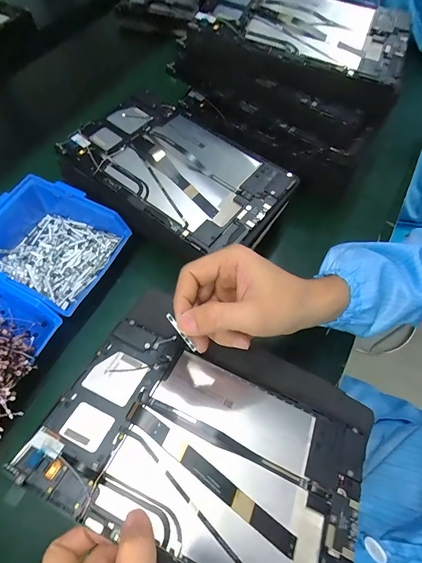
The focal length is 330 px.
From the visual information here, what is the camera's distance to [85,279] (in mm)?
379

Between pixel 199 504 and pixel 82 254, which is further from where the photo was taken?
pixel 82 254

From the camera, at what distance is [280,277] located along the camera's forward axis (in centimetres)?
27.8

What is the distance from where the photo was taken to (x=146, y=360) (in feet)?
0.988

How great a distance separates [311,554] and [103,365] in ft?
0.678

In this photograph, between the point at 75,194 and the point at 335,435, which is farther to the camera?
the point at 75,194

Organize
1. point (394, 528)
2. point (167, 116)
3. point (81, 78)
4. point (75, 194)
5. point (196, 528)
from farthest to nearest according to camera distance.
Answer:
point (81, 78), point (167, 116), point (75, 194), point (394, 528), point (196, 528)

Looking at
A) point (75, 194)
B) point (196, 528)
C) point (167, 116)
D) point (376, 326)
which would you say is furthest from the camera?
point (167, 116)

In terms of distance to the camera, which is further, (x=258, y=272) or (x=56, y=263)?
(x=56, y=263)

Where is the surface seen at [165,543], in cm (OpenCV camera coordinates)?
(-3.0, 17.0, 21.8)

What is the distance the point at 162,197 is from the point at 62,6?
1355 millimetres

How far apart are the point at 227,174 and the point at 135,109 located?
0.501 ft

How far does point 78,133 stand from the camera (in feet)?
1.255

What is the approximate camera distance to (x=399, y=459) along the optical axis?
313mm

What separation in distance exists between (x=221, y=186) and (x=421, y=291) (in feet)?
0.757

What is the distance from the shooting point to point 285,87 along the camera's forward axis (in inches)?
15.00

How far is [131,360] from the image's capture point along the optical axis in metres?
0.300

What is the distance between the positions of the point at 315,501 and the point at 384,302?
18.6cm

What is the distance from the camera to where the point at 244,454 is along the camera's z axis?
0.862ft

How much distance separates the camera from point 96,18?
1.215 m

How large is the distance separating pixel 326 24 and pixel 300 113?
11.1 centimetres

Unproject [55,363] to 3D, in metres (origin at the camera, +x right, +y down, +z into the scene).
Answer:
(-0.170, 0.090, 0.365)

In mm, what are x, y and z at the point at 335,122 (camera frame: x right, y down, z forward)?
(139, -176, 372)
